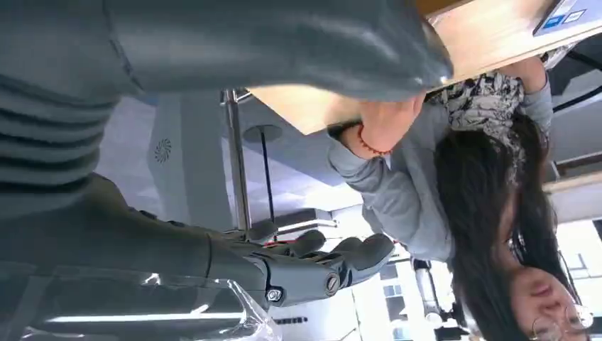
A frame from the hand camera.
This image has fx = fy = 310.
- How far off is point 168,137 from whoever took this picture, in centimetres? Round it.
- 111cm
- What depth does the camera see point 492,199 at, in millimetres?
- 611mm
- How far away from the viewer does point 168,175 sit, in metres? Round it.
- 1.08m
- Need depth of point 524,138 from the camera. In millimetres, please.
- 668mm
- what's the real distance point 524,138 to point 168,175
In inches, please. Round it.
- 41in
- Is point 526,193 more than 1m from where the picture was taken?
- no
